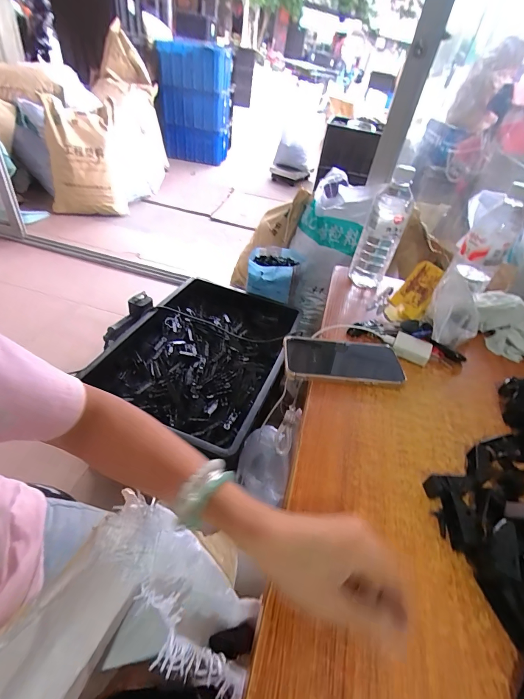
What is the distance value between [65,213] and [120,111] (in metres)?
0.868

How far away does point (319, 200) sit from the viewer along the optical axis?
4.402 ft

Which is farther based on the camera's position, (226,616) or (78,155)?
(78,155)

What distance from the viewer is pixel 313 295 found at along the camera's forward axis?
4.144 feet

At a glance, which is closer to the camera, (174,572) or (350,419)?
(174,572)

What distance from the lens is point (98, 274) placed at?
1.695 m

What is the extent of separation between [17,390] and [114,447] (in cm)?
9.3

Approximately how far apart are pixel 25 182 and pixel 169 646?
280.5 cm

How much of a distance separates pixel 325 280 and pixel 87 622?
44.13 inches

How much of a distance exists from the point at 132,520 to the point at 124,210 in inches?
94.27

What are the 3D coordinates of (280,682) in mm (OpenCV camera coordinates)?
(13, 227, 228)

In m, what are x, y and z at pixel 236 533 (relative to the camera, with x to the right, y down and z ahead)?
(-0.018, 0.135, 0.244)

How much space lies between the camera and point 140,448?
0.290 meters

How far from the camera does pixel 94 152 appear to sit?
1.913m

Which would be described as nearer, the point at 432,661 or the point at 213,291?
the point at 432,661

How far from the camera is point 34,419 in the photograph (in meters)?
0.260

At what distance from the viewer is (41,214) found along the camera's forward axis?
6.333 ft

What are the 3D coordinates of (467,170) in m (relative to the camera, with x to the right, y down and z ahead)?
(1.312, -1.144, 2.134)

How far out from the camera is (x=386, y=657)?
24.1cm

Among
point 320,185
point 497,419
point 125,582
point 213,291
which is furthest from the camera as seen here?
point 320,185

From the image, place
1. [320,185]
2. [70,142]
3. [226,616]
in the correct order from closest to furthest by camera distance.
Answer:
1. [226,616]
2. [320,185]
3. [70,142]

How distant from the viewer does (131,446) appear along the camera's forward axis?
0.291m

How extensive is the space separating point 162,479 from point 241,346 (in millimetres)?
720
